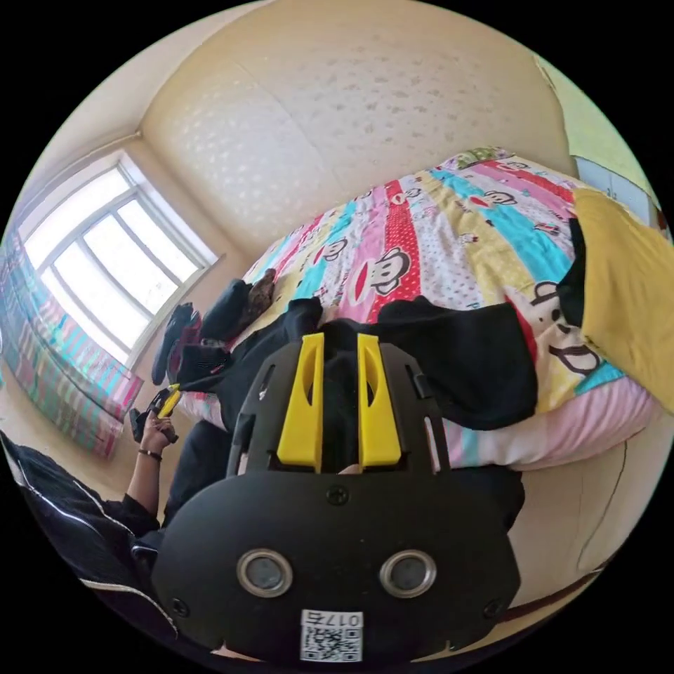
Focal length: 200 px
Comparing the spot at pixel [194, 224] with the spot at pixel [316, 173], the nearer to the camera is the spot at pixel [316, 173].
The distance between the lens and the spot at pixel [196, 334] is 80 cm.
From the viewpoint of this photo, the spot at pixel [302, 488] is 5 cm away.
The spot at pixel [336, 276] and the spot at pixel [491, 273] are 50 cm apart.
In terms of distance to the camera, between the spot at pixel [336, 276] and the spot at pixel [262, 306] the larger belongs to the spot at pixel [262, 306].
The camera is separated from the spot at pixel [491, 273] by 33 cm.
